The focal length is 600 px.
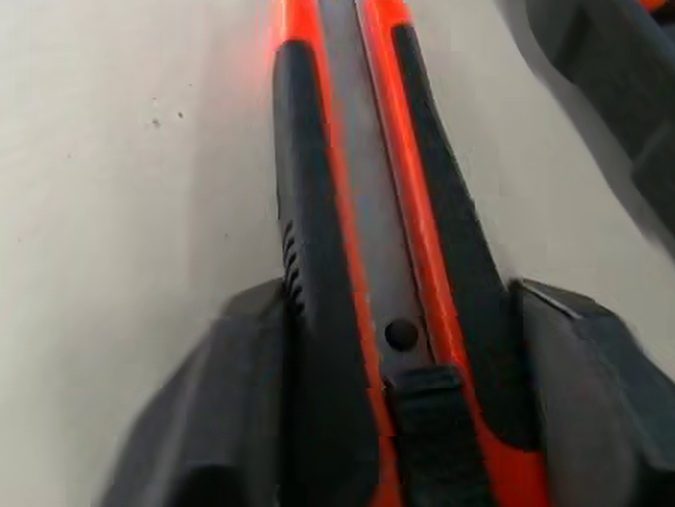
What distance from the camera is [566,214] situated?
0.115 meters

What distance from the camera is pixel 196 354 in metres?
0.073

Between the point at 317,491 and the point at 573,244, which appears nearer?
the point at 317,491

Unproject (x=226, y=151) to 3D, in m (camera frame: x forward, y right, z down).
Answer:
(0.117, -0.022, -0.020)

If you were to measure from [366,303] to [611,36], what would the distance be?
70 mm

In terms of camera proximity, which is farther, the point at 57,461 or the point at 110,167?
the point at 110,167

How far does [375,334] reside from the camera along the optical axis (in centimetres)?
8.8

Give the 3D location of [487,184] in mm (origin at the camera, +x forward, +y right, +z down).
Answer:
(120, 30, -14)

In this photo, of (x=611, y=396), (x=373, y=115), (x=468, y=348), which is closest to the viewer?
(x=611, y=396)

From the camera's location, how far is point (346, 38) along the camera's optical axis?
115 mm

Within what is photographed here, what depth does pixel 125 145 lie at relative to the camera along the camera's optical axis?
116 millimetres

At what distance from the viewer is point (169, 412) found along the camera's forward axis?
6.5 centimetres

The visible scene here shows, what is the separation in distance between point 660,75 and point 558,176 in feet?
0.086

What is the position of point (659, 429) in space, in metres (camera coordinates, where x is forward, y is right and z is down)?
(0.060, 0.034, 0.018)

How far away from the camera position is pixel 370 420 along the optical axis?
0.079 metres

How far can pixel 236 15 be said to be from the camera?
13.3 cm

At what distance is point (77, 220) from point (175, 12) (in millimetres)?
53

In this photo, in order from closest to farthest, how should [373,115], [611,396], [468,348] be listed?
[611,396]
[468,348]
[373,115]

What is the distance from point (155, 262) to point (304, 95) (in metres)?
0.039

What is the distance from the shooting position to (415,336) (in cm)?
9.0

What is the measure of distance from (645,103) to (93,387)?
10.7 cm

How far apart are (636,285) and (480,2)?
75 mm
